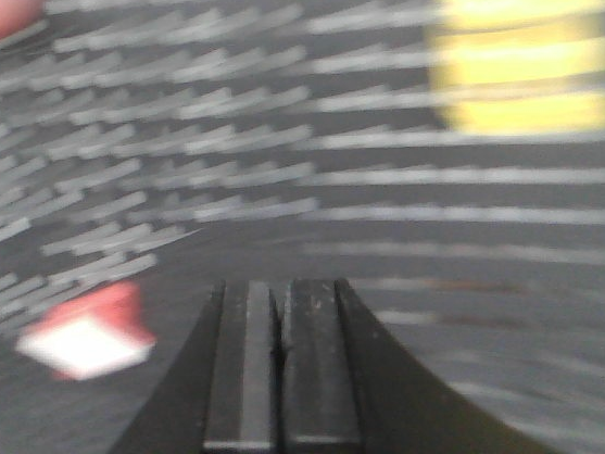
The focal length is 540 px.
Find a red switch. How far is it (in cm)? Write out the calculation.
Position in the image: (91, 335)
Endpoints: (71, 300), (96, 375)
Size in pixels = √((96 − 71)² + (375 − 300)²) = 79 px
Real size ≈ 4.4 cm
Distance = focal length × real size ÷ size in pixels = 540 × 4.4 ÷ 79 = 30.1 cm
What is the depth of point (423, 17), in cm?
20.5
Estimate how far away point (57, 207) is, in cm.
26.9
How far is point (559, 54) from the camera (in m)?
0.198
